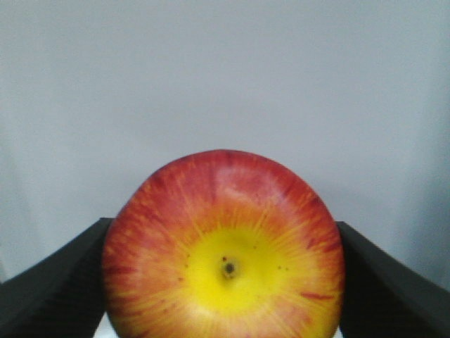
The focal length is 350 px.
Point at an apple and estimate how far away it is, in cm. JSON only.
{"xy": [224, 246], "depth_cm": 9.1}
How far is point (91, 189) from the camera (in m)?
0.22
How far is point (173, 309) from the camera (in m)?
0.09
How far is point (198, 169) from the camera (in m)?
0.10
